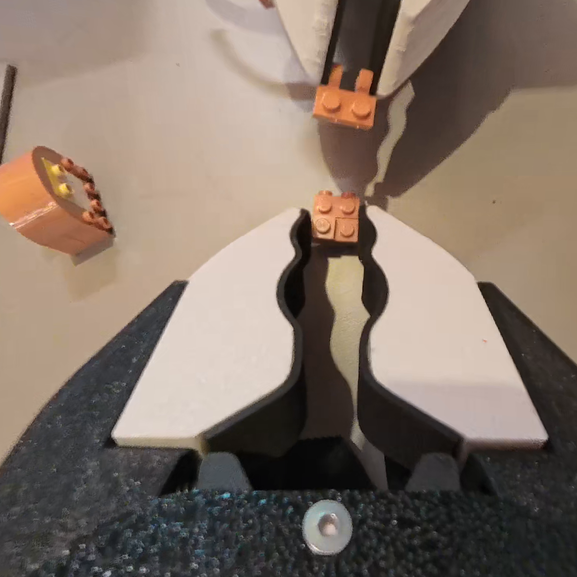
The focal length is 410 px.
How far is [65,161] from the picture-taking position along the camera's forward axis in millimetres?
158

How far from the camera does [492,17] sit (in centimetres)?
14.9

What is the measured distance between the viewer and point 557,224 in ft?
0.439

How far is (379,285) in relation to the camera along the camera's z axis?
96mm

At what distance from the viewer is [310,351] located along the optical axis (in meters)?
0.145

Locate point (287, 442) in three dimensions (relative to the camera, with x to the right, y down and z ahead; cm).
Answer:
(0.1, 2.8, 7.9)

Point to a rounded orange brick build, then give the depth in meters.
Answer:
[50, 202], 0.140 meters

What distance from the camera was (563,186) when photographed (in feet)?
0.444

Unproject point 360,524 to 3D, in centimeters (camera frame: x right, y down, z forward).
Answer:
(0.9, 2.8, 5.2)

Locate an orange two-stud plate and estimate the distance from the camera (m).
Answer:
(344, 107), 0.100 m

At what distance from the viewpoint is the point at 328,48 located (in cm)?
9.3

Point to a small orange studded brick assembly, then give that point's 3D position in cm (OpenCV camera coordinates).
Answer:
[336, 221], at (1.7, -2.3, 13.4)

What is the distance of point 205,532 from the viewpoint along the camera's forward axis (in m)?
0.053
